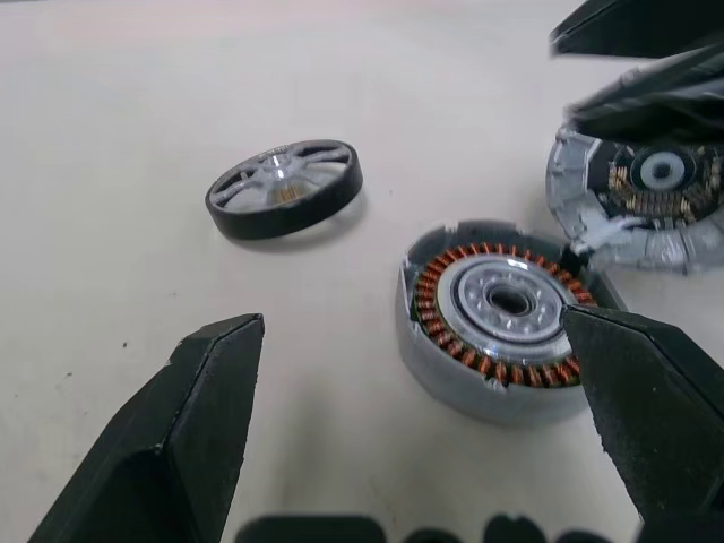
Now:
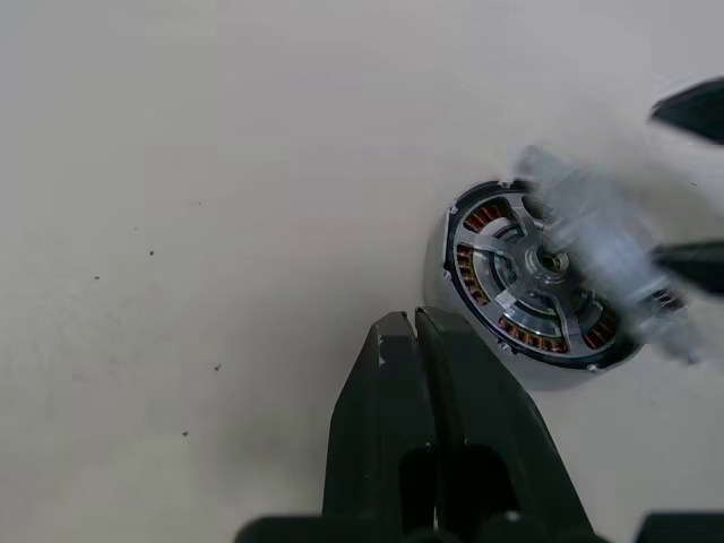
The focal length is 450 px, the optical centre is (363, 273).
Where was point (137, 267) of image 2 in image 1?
[102, 354]
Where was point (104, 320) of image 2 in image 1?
[63, 412]
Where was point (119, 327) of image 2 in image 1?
[78, 418]
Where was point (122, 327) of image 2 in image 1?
[82, 417]
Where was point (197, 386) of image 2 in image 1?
hidden
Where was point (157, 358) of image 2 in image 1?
hidden
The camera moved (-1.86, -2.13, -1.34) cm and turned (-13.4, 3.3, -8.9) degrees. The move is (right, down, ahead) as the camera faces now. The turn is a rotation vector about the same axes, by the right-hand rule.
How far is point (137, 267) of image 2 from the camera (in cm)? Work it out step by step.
In image 1: (102, 354)
Lens distortion: small
Corrected for the turn = (102, 354) rotated by (13.4, -3.3, 8.9) degrees = (66, 205)
Shift in x = 66 - 137 = -71 px
Pixels from centre = 66 - 363 = -297 px
Depth = (focal length * move right - pixels from centre * move ahead) / shift = (450 * (-1.86) - (-297) * (-1.34)) / (-71) = (-837 - 397.98) / (-71) = -1234.98 / (-71) = 17.4 cm
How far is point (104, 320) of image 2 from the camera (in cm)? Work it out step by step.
In image 1: (63, 412)
Lens distortion: small
Corrected for the turn = (63, 412) rotated by (13.4, -3.3, 8.9) degrees = (24, 257)
Shift in x = 24 - 104 = -80 px
Pixels from centre = 24 - 363 = -339 px
Depth = (focal length * move right - pixels from centre * move ahead) / shift = (450 * (-1.86) - (-339) * (-1.34)) / (-80) = (-837 - 454.26) / (-80) = -1291.26 / (-80) = 16.1 cm
